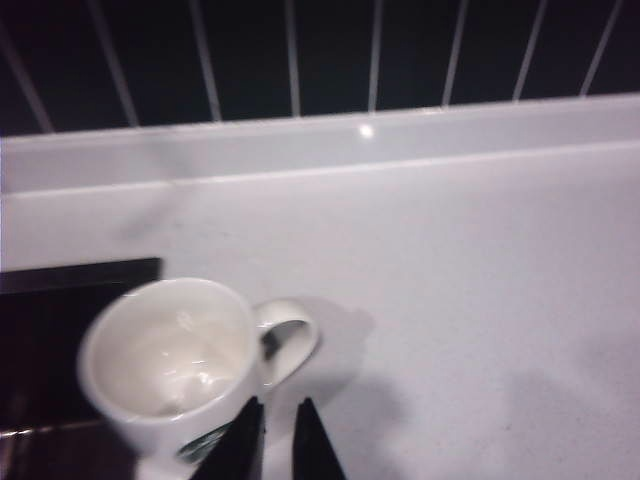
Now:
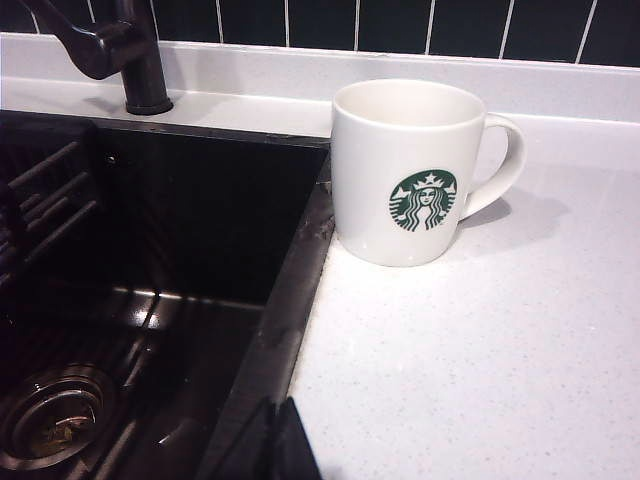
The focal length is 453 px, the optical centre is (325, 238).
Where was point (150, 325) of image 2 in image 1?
out of view
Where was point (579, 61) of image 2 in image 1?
[374, 109]
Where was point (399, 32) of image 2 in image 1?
[180, 105]
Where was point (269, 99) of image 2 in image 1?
[45, 194]
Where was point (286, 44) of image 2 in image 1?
[46, 131]
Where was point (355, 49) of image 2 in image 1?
[134, 125]
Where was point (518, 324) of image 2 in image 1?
out of view
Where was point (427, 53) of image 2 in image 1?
[219, 120]
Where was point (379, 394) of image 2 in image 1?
out of view
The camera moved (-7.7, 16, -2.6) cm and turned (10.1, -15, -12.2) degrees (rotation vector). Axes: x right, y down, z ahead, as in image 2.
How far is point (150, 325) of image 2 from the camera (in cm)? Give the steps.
In image 1: out of view, so can't triangulate
Estimated depth ≈ 50.0 cm
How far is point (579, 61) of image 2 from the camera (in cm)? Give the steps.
In image 1: (374, 109)
Lens distortion: small
Without the rotation = (374, 109) rotated by (-10.1, 15, 12.2) degrees = (516, 212)
Shift in y = 212 − 61 = 151 px
Pixels from centre = 212 − 238 = -26 px
Depth = (focal length × move down − pixels from centre × move ahead) / shift = (453 × 16 − (-26) × (-2.6)) / 151 = (7248 − 67.6) / 151 = 7180.4 / 151 = 47.6 cm
